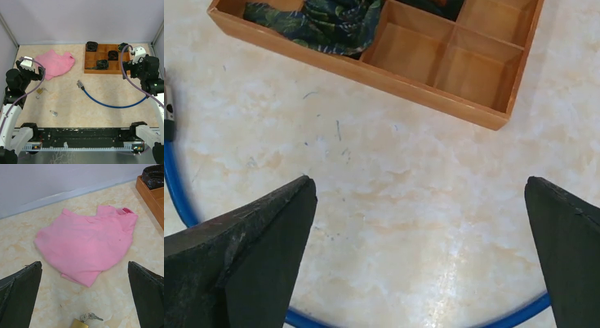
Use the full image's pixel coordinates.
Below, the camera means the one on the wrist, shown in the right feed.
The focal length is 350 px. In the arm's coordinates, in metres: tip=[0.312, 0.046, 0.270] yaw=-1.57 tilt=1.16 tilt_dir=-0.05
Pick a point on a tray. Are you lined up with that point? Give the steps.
Tray: at (356, 70)
Spot straight below the gripper: (399, 218)
Offset right in the image: about -0.053 m
Offset up in the image: about 0.155 m
Image right, in the arm's axes = (cos(yaw), sin(yaw)) = (cos(-1.57), sin(-1.57)) = (0.001, -1.000)
Image up, in the arm's axes = (-sin(yaw), cos(yaw)) = (1.000, 0.001)
Move = offset right * image right + offset up * image up = -0.053 * (0.001, -1.000) + 0.155 * (1.000, 0.001) = (0.155, 0.053) m
New position = tip + move = (0.312, 0.046) + (0.155, 0.053) = (0.467, 0.099) m
Distance to move = sqrt(0.155^2 + 0.053^2) = 0.164 m
Lined up (within 0.02 m)? 0.164 >= 0.02, so no
